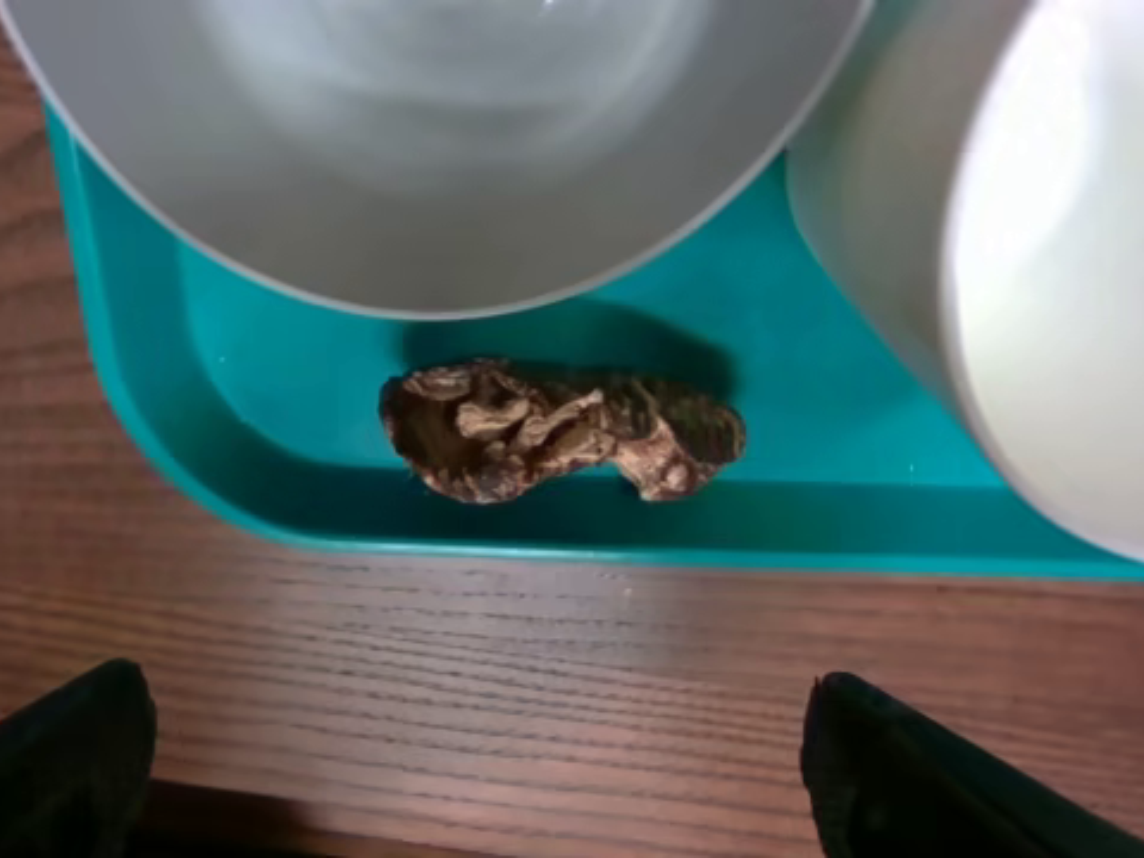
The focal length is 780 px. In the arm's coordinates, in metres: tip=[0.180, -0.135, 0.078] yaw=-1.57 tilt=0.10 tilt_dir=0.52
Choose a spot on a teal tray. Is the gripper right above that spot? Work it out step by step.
Teal tray: at (244, 372)
Going straight down, the gripper lands at: (491, 506)
Offset right in the picture ~ -0.056 m
Offset up in the picture ~ 0.015 m
Picture right, in the arm's axes = (cos(yaw), sin(yaw)) = (cos(-1.57), sin(-1.57)) = (0.001, -1.000)
Picture up, in the arm's axes = (-sin(yaw), cos(yaw)) = (1.000, 0.001)
Move = offset right * picture right + offset up * picture up = -0.056 * (0.001, -1.000) + 0.015 * (1.000, 0.001) = (0.015, 0.056) m
New position = tip + move = (0.180, -0.135) + (0.015, 0.056) = (0.195, -0.079) m
Distance to move = sqrt(0.015**2 + 0.056**2) = 0.058 m
Lined up (within 0.02 m)? 0.058 >= 0.02, so no
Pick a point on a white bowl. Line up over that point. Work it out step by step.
White bowl: at (427, 158)
Going straight down, the gripper lands at: (491, 506)
Offset right in the picture ~ -0.014 m
Offset up in the picture ~ 0.061 m
Picture right, in the arm's axes = (cos(yaw), sin(yaw)) = (cos(-1.57), sin(-1.57)) = (0.001, -1.000)
Picture up, in the arm's axes = (-sin(yaw), cos(yaw)) = (1.000, 0.001)
Move = offset right * picture right + offset up * picture up = -0.014 * (0.001, -1.000) + 0.061 * (1.000, 0.001) = (0.061, 0.014) m
New position = tip + move = (0.180, -0.135) + (0.061, 0.014) = (0.241, -0.121) m
Distance to move = sqrt(0.061**2 + 0.014**2) = 0.063 m
Lined up before the move (within 0.02 m)? 0.063 >= 0.02, so no
